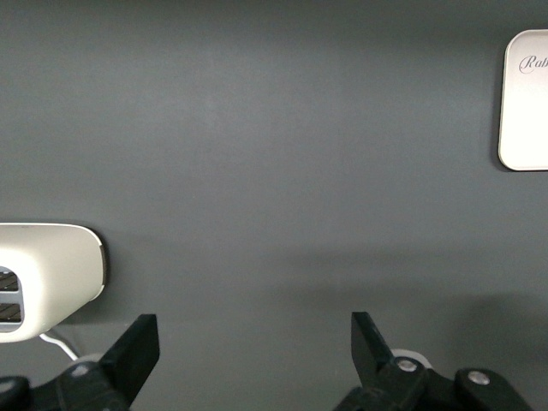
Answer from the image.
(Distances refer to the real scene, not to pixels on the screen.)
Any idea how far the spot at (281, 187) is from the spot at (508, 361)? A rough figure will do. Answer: 53cm
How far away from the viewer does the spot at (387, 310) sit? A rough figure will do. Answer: 59cm
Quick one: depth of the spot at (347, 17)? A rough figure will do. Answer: 53cm
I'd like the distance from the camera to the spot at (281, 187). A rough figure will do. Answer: 56cm
